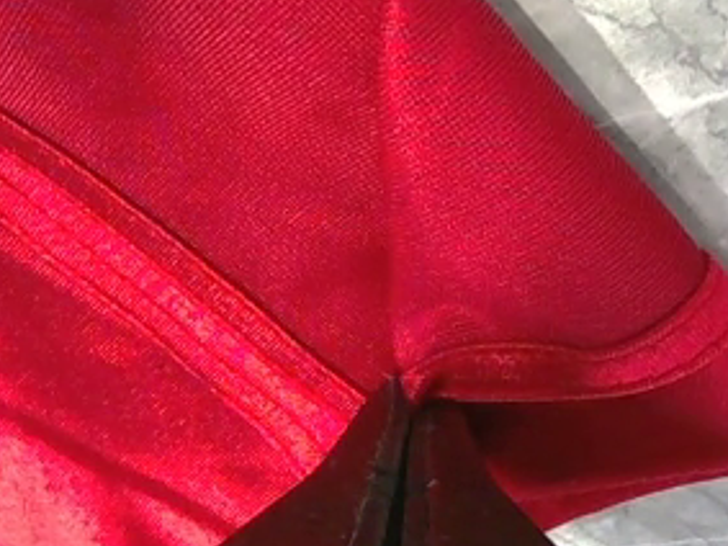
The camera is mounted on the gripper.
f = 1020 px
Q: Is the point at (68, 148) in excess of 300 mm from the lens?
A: No.
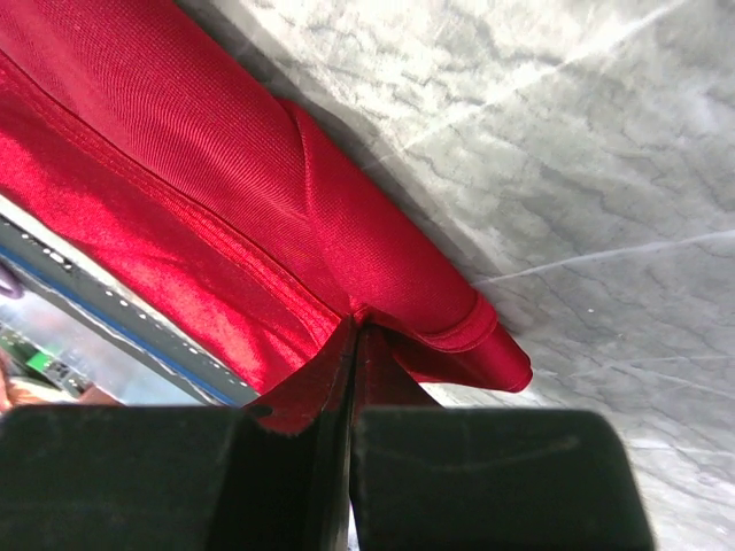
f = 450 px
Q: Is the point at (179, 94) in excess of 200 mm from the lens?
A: No.
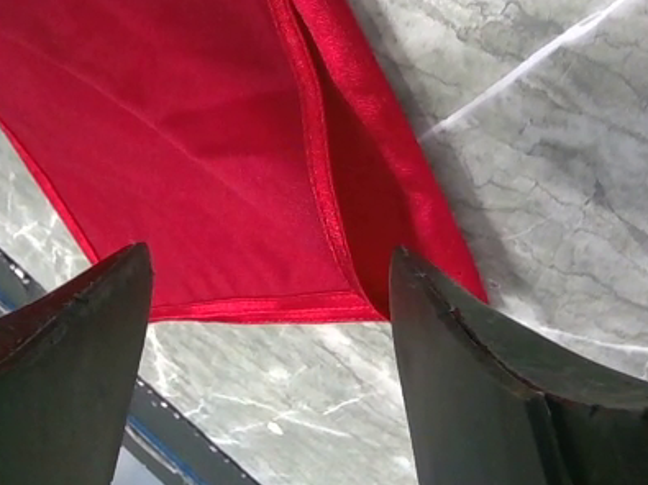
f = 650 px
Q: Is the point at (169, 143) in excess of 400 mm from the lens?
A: No.
